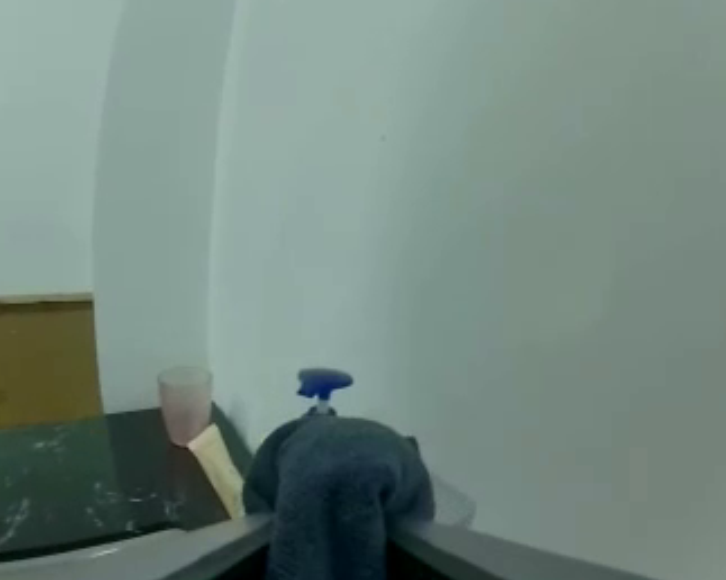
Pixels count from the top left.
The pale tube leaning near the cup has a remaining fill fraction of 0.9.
Question: Find the distance between the cloth @ x=324, y=567 and the camera. Roughly is fine. Reply in plain English.
Answer: Roughly 64 mm from the viewpoint.

Question: Please tell me the depth of the surface at x=86, y=68 as seen from the camera. Roughly is fine. Reply in plain English.
Answer: It's about 623 mm away.

Question: Quick one: depth of the surface at x=477, y=113? Roughly is fine. Reply in plain English.
Answer: Its depth is about 203 mm.

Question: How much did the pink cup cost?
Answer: Can't tell from the photo

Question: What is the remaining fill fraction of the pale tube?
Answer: The pale tube's remaining fill fraction is 0.9.

Question: Depth of the surface at x=158, y=533 from the viewer? Roughly is fine. Reply in plain English.
Answer: Roughly 253 mm from the viewpoint.

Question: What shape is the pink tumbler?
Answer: Roughly cylindrical, open at the top

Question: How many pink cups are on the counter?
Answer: Just one

